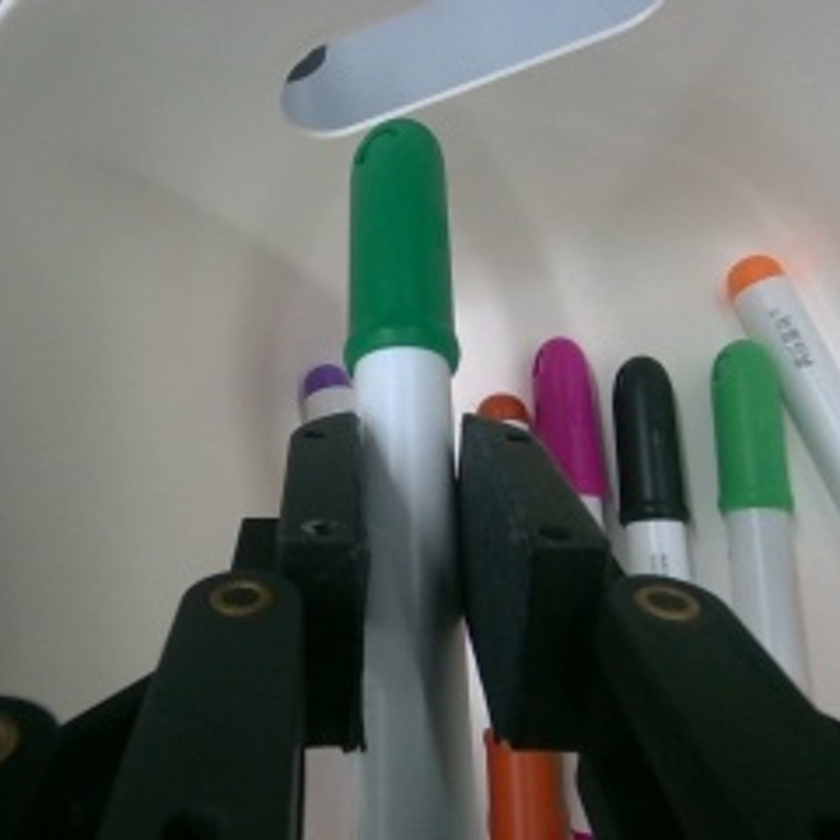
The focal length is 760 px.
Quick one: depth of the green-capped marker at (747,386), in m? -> 0.19
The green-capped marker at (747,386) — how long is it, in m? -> 0.04
